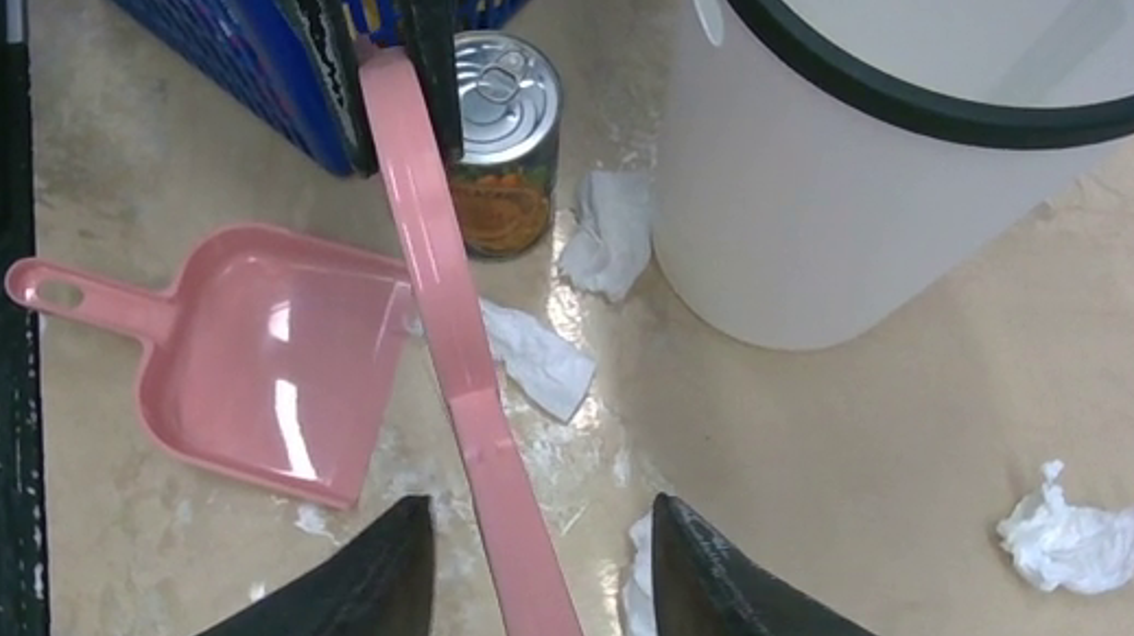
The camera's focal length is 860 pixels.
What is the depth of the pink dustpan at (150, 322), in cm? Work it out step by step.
Actual size ≈ 20.6 cm
Opposite edges: (8, 281), (390, 391)
Size in pixels = √((390 − 8)² + (391 − 281)²) = 398 px
Depth = focal length × actual size / size in pixels = 860 × 20.6 / 398 = 44.5 cm
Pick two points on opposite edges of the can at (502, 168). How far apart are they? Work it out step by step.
Actual size ≈ 11.5 cm
Opposite edges: (497, 255), (511, 37)
Size in pixels = √((511 − 497)² + (255 − 37)²) = 218 px
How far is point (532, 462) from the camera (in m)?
0.471
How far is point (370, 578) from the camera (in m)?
0.103
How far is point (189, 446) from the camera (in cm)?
46.7
